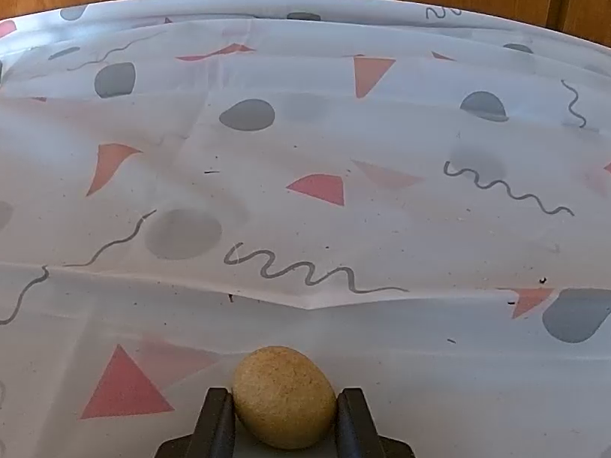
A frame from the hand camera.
which one closer to camera, the patterned tablecloth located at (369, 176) or the small tan round fruit?
small tan round fruit

How wide is the small tan round fruit where the fingers would close on it? (in inches) Roughly is fine. Just the number.
1

